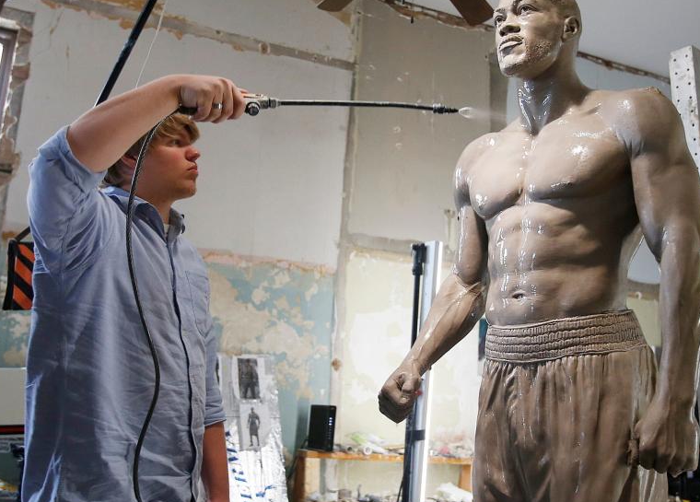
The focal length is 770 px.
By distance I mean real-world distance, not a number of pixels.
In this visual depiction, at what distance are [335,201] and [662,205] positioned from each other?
12.4ft

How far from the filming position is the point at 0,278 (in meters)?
4.21

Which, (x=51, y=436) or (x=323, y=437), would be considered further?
(x=323, y=437)

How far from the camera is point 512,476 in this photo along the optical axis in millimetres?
1543

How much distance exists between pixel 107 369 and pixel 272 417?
123 inches

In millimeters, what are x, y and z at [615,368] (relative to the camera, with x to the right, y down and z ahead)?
(507, 225, 1460)

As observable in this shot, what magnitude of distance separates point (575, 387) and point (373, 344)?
12.1 feet

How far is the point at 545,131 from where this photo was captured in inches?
66.0

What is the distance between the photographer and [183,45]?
4887mm

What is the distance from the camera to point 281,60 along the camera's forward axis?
204 inches

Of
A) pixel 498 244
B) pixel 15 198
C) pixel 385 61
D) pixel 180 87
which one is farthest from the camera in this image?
pixel 385 61

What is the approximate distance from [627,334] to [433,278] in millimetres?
2888

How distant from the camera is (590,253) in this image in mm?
1531

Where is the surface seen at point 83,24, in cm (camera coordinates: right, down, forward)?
(-161, -137, 463)

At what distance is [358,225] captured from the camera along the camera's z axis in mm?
5220

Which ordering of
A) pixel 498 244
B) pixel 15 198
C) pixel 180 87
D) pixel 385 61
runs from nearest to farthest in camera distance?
pixel 180 87
pixel 498 244
pixel 15 198
pixel 385 61

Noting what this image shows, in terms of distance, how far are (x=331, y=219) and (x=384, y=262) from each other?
1.56ft

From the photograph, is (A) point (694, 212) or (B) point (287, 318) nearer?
(A) point (694, 212)

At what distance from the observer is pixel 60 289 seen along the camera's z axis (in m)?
1.46

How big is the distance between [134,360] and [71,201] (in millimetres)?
350

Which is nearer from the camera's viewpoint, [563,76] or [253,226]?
[563,76]

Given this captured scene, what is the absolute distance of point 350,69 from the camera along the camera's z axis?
212 inches

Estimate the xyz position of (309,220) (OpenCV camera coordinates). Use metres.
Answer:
(-0.27, -0.20, 5.10)
